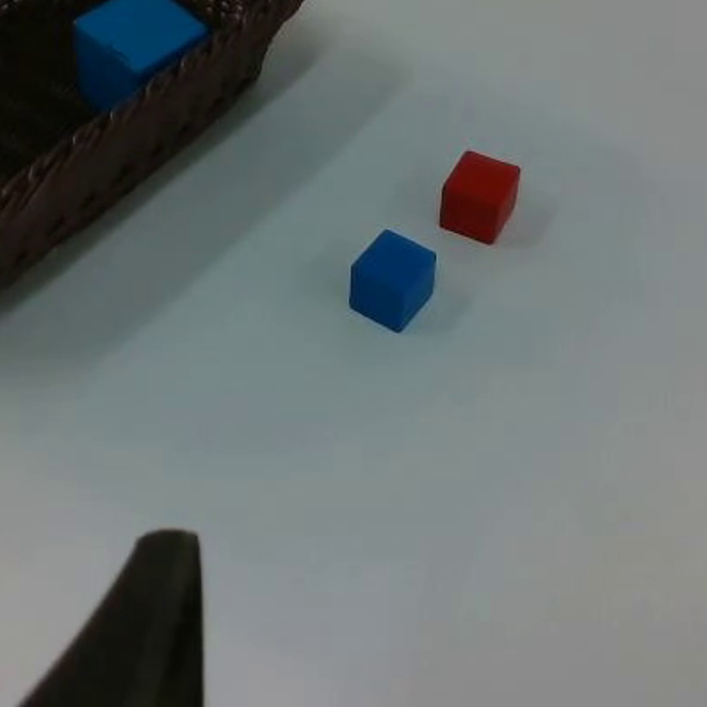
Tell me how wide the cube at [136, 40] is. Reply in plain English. The width across the cube at [136, 40] works out to 6.6 cm.
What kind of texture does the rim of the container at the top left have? A braided, woven texture
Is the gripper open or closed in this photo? It isn't clear, because only one dark finger-like shape shows at the lower left.
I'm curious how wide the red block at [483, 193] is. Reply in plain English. Edge to edge, the red block at [483, 193] spans 3.6 cm.
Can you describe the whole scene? A red cube and a blue cube sit near each other on a plain white surface. At the top left is part of a dark brown basket with another blue cube inside, and a dark, blurry shape pokes in at the bottom left.
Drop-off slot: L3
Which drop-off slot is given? The drop-off slot is L3.
